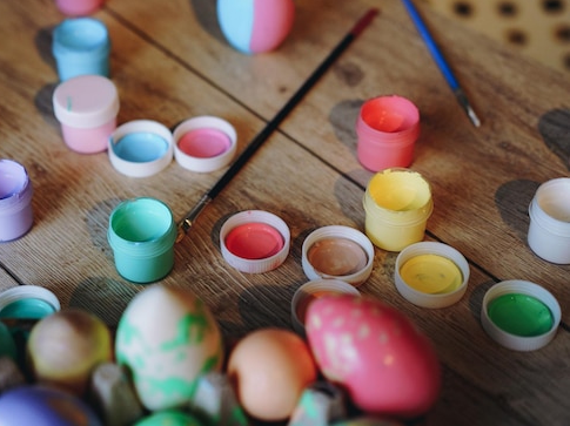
### what depth is the paintbrush at <273, 123> at
Seen from the camera, the paintbrush at <273, 123> lies at a depth of 73.0 cm.

### what depth is the brown egg at <270, 372> at
Seen from the camera, the brown egg at <270, 372> lies at a depth of 56.0 cm.

### what depth is the green patterned egg at <167, 345> at
Seen from the camera, the green patterned egg at <167, 345> lies at a depth of 55.6 cm.

### what depth is the turquoise egg at <255, 4> at
Seen from the camera, the turquoise egg at <255, 4> lies at a depth of 74.6 cm.

### what depth is the paint jar at <550, 221> at
Seen from the camera, the paint jar at <550, 221> lies at a depth of 64.2 cm.

